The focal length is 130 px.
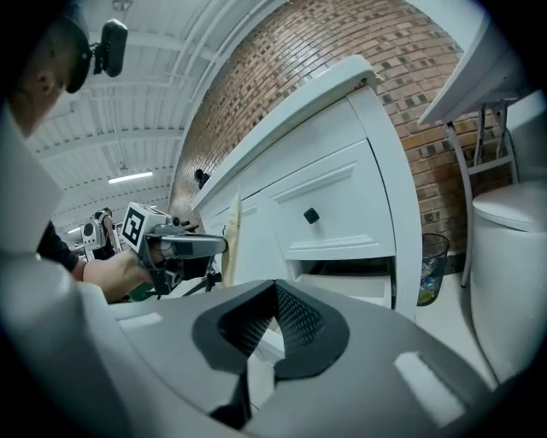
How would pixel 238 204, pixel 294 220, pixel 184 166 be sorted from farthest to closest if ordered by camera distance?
pixel 184 166, pixel 294 220, pixel 238 204

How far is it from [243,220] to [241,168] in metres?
0.190

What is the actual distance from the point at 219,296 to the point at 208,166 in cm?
187.7

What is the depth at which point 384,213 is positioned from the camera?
7.45 inches

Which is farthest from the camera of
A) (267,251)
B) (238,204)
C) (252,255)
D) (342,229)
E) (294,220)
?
(252,255)

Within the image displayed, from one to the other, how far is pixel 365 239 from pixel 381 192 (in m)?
0.096

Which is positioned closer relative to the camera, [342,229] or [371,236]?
[371,236]

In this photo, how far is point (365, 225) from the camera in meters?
0.218

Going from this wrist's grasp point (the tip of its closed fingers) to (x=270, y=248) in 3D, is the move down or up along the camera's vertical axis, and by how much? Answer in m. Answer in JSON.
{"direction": "down", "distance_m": 0.048}

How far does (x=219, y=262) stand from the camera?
78.9cm

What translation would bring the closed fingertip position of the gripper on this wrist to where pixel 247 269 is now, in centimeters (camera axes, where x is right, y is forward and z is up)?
(-11.6, 45.0, -18.0)

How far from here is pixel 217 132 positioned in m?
1.256

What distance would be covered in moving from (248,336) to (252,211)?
0.382m

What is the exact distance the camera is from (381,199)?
0.187 meters

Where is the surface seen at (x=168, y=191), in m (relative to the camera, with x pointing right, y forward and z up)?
(-3.834, 3.872, 0.961)

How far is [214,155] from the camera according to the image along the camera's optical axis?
1.387 meters

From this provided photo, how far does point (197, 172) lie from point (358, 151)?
4.196 feet

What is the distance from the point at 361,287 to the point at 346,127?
36.1 cm

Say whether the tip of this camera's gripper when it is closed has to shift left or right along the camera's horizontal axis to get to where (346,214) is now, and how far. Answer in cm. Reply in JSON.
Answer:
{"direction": "right", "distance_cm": 15.1}

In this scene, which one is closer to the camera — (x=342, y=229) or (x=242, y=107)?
(x=342, y=229)

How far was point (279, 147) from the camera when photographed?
0.300 metres

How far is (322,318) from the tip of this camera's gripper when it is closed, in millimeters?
65

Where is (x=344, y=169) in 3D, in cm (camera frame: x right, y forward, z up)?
(13.1, 21.8, 9.0)

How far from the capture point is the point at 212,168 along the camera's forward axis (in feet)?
4.915

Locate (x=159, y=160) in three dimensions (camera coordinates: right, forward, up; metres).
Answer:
(-3.203, 2.710, 1.595)

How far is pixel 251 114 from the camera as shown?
0.887m

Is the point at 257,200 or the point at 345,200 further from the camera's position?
the point at 257,200
